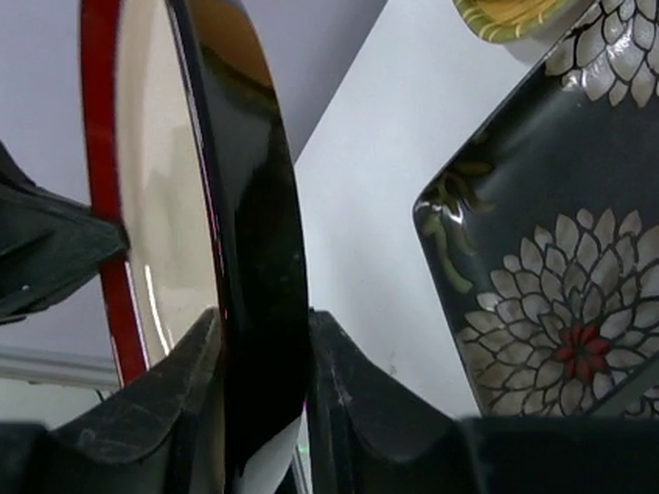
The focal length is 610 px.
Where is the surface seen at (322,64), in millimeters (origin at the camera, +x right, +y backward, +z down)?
(-8, -627, -188)

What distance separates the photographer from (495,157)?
37.4 centimetres

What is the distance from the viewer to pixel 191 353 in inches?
4.25

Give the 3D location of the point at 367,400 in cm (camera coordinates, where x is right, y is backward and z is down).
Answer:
(0.5, -8.8, 2.2)

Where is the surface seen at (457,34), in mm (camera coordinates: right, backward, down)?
(93, -455, -155)

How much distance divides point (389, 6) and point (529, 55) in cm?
20.0

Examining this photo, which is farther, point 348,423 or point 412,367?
point 412,367

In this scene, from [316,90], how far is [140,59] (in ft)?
1.419

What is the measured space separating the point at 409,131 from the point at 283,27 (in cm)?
19.6

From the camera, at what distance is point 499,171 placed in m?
0.372

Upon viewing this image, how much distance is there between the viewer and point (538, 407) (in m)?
0.312

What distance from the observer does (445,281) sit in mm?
378

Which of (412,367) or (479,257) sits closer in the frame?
(479,257)

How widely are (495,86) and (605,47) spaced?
0.306 ft

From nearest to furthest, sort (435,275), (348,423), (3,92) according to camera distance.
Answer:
(348,423), (435,275), (3,92)

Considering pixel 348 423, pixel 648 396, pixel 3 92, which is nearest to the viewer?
pixel 348 423

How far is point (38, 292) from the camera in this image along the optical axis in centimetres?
27.0

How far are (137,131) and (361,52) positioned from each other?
371 mm

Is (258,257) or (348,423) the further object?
(258,257)

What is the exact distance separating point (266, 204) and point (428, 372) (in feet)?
1.016

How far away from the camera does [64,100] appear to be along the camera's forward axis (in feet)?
1.914

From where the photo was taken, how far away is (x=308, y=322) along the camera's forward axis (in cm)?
12.9

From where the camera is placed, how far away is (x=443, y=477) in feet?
0.111
